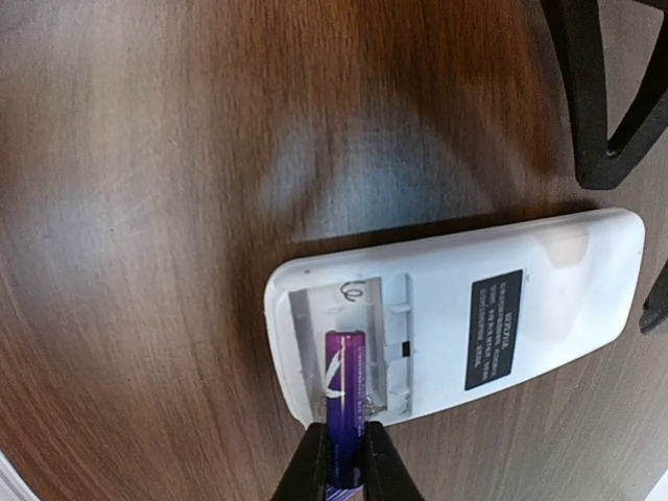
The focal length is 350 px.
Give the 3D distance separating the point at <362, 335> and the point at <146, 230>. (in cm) 6.1 centimetres
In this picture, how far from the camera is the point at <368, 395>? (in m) 0.095 metres
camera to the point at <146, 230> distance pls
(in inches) 3.2 inches
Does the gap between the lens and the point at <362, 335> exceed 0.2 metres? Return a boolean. false
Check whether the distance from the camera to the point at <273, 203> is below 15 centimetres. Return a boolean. true
